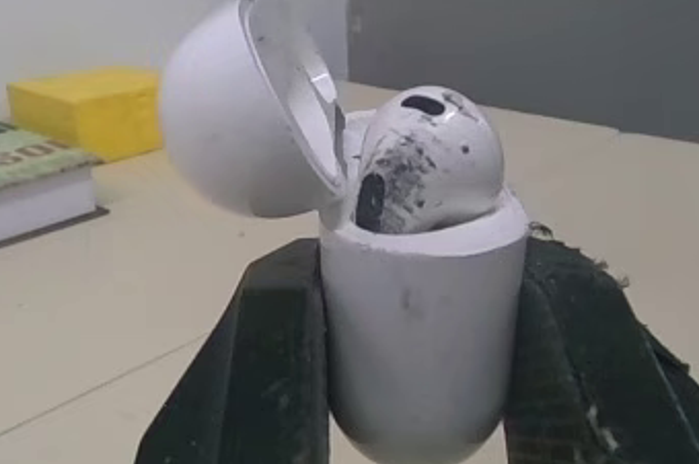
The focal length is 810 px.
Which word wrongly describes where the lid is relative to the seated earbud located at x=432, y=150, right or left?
right

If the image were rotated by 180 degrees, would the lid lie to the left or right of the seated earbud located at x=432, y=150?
right

